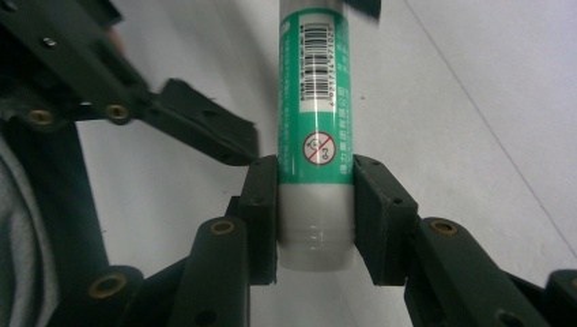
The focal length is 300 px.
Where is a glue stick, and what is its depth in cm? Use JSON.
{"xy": [315, 141], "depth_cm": 7.7}
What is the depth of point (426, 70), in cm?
14.1
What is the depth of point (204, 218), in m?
0.150
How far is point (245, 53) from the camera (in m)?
0.163
